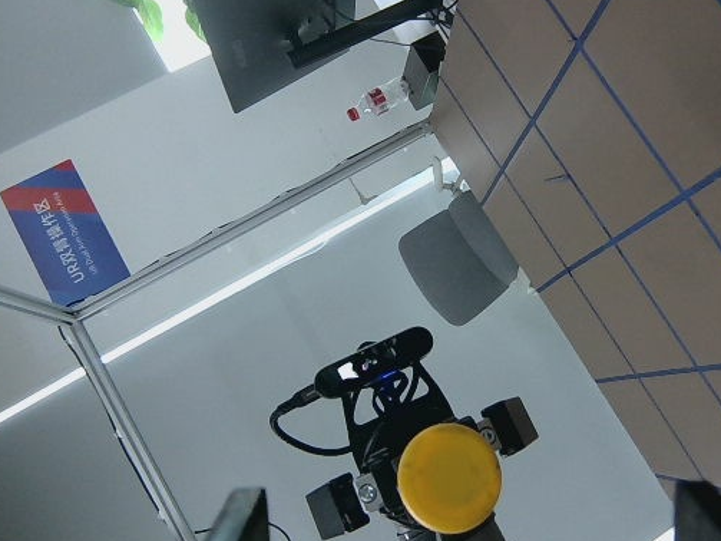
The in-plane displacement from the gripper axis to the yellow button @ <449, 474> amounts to 0.1 centimeters to the left and 3.3 centimeters down.
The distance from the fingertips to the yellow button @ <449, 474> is 9.3 centimeters.
